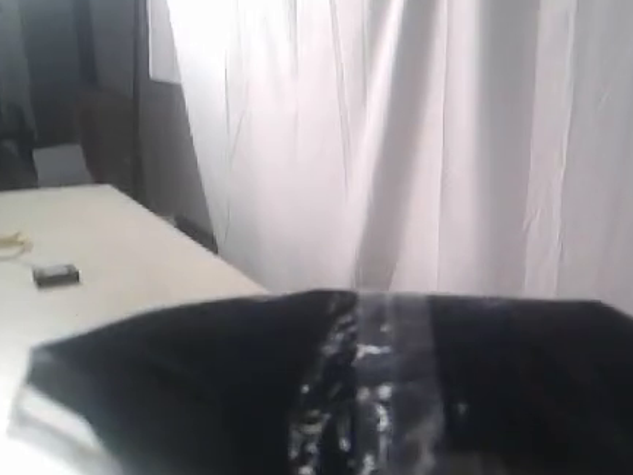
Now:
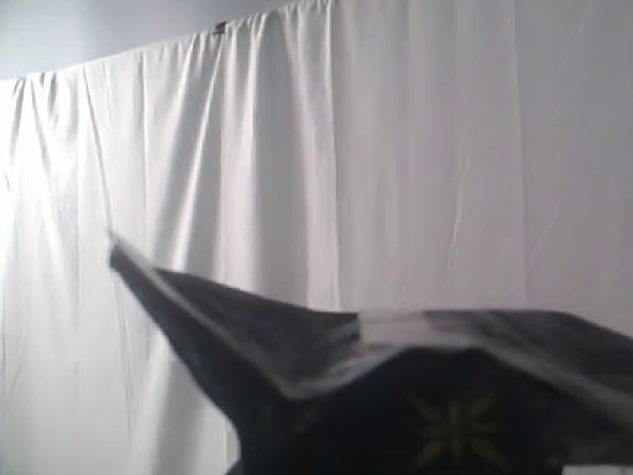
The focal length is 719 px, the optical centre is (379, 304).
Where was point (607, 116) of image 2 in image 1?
out of view
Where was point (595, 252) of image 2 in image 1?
out of view
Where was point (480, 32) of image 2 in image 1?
out of view
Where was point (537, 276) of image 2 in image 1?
out of view
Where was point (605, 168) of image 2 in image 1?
out of view
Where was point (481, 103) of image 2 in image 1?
out of view
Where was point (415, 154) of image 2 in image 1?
out of view
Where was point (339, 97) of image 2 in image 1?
out of view
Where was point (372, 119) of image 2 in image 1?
out of view
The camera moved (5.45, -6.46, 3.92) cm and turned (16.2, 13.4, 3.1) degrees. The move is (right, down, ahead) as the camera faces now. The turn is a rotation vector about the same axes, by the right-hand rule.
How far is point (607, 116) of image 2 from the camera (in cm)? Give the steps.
Same point in image 1: out of view, so can't triangulate
Depth: about 59.5 cm
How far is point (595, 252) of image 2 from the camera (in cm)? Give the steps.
Same point in image 1: out of view, so can't triangulate
Depth: about 61.7 cm
